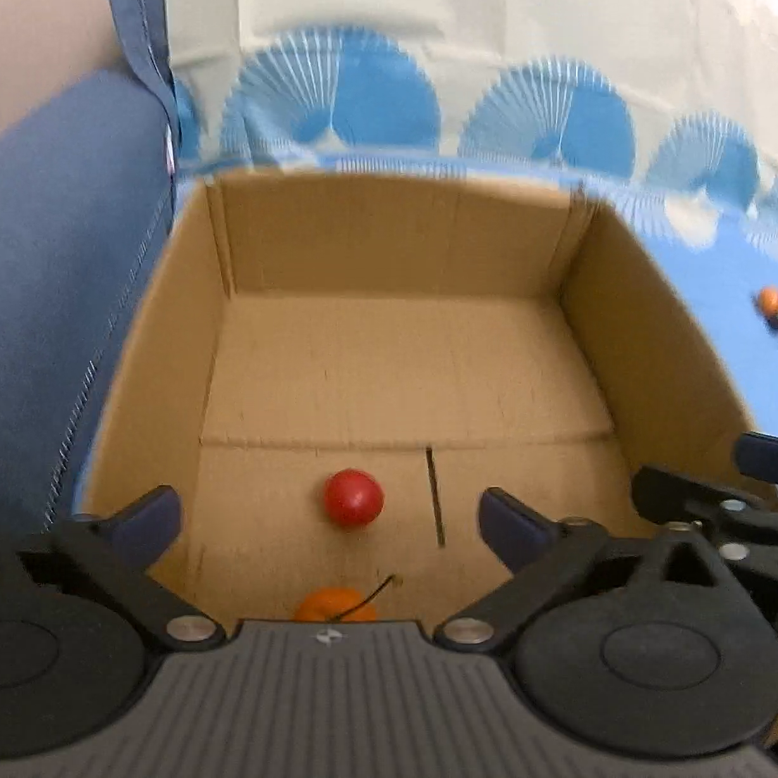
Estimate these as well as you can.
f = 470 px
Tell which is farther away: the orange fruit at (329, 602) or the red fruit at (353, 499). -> the red fruit
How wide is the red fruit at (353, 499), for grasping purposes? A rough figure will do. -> 3 cm
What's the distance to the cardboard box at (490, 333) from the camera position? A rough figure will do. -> 34 cm
